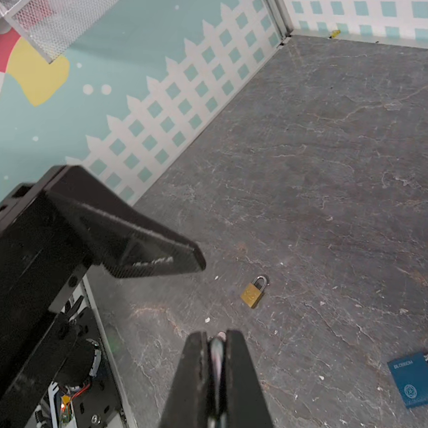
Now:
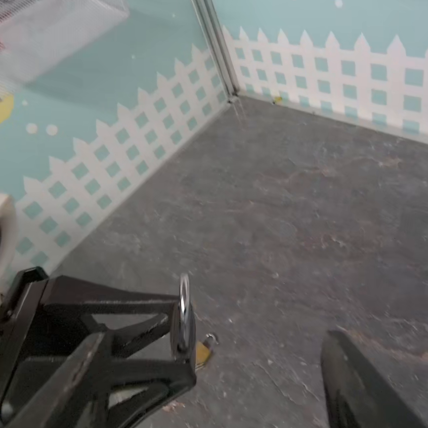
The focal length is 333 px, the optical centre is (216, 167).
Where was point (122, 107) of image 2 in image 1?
[171, 60]
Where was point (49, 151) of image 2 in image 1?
[106, 110]
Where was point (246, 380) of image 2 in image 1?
[297, 320]
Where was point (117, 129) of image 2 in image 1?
[168, 84]
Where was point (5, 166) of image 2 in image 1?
[69, 127]
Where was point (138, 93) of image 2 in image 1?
[185, 44]
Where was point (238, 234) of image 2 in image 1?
[290, 179]
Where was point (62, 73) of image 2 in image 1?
[110, 32]
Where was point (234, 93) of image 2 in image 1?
[287, 33]
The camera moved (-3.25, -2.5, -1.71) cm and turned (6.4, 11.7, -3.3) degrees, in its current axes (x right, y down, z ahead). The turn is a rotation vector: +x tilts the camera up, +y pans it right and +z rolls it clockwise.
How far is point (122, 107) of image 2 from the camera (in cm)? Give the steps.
Same point in image 1: (171, 60)
Lens distortion: small, but non-square pixels can throw off triangulation
Depth by eye ≈ 76.9 cm
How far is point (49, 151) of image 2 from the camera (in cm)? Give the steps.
Same point in image 1: (106, 110)
Lens distortion: small
Without the rotation = (106, 110) rotated by (-6.4, -11.7, 3.3) degrees = (29, 136)
Parallax in x = 29 - 49 = -20 px
Pixels from centre = 29 - 216 = -187 px
Depth = (focal length * move right - pixels from centre * move ahead) / parallax = (333 * (-3.25) - (-187) * (-1.71)) / (-20) = (-1082.25 - 319.77) / (-20) = -1402.02 / (-20) = 70.1 cm
